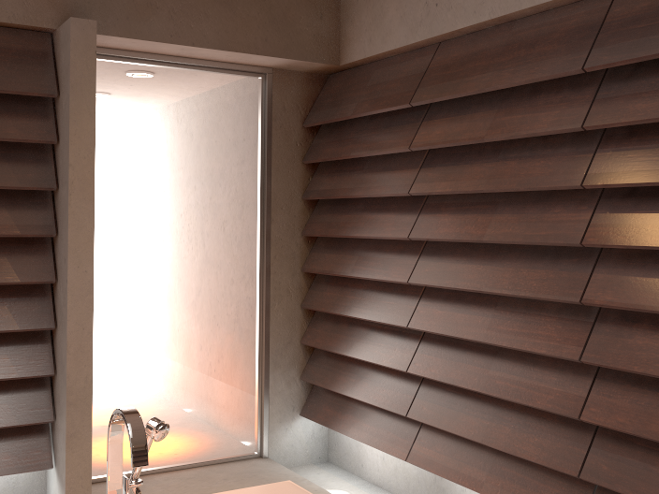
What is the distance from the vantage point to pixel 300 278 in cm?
437

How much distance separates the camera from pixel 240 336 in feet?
13.9

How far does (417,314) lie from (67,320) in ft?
4.61

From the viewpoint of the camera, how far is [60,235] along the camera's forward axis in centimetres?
342

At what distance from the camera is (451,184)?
3.27 m

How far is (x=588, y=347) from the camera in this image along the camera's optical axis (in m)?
2.66

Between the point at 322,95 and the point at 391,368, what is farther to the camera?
the point at 322,95

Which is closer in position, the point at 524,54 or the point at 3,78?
the point at 524,54

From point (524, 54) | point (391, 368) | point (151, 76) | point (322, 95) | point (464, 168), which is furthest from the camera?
point (322, 95)

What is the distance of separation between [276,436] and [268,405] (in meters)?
0.17

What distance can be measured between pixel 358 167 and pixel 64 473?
1860 millimetres

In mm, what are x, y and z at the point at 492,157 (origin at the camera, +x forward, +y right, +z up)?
(3135, 624, 342)

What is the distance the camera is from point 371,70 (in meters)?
4.01

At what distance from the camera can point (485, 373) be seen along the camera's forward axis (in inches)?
123

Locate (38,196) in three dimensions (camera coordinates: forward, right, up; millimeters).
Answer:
(3494, -1196, 212)

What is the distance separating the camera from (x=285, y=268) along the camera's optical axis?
4333 millimetres

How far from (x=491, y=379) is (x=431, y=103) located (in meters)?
1.22

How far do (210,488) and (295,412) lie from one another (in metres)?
0.71

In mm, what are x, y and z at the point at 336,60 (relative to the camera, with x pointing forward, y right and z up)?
(4149, 36, 938)

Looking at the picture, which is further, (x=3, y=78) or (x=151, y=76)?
(x=151, y=76)

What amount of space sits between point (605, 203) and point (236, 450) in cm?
241

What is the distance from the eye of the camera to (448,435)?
11.2 ft

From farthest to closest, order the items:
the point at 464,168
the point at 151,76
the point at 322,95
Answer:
the point at 322,95 → the point at 151,76 → the point at 464,168
